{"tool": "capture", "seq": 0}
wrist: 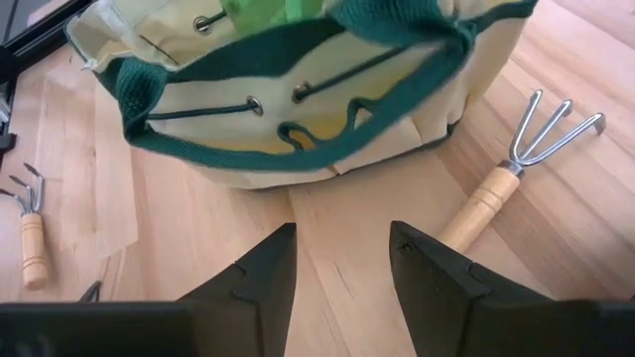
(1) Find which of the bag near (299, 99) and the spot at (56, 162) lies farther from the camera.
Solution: The spot at (56, 162)
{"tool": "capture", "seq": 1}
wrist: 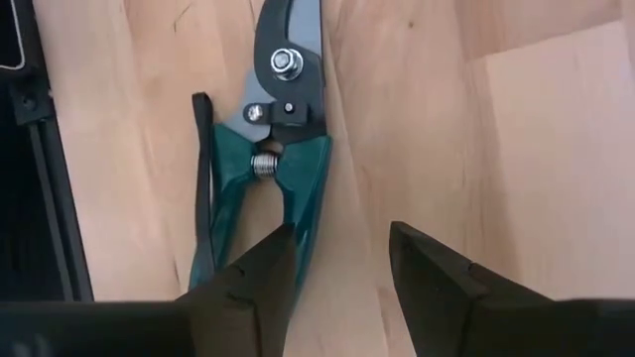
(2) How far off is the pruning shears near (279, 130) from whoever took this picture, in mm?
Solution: 122 mm
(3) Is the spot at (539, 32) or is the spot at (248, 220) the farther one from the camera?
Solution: The spot at (248, 220)
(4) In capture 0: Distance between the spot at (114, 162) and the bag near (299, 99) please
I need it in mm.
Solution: 273 mm
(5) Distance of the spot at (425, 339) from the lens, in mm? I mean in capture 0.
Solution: 81 mm
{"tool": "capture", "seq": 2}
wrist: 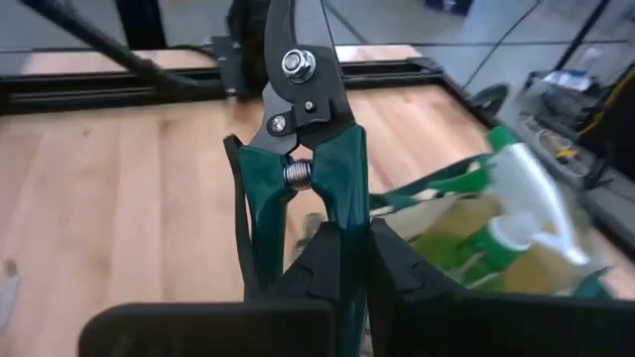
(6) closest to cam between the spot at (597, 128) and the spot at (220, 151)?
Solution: The spot at (220, 151)
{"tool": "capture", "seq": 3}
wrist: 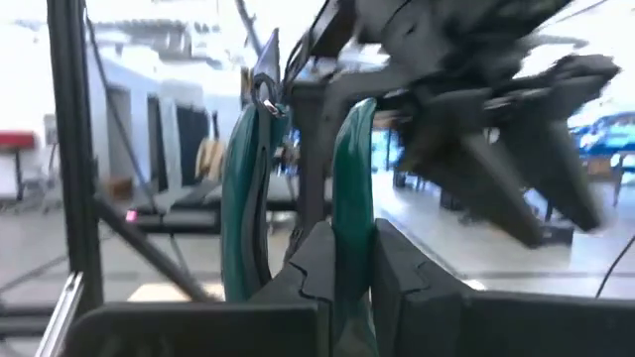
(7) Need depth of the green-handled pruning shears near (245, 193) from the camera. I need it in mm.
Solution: 103 mm
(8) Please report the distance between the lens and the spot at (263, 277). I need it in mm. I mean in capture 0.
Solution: 66 mm
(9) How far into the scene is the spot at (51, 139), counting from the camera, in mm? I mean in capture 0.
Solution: 396 mm
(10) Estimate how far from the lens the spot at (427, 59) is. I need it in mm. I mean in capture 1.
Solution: 115 mm
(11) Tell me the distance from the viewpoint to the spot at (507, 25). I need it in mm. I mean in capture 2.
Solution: 3569 mm
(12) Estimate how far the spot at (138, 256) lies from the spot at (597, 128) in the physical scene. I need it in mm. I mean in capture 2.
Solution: 2492 mm
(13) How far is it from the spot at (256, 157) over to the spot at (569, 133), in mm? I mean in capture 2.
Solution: 2582 mm
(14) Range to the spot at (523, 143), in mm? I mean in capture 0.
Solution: 209 mm
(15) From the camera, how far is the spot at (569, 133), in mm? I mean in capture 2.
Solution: 2063 mm
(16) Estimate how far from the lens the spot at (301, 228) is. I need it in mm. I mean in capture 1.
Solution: 119 mm
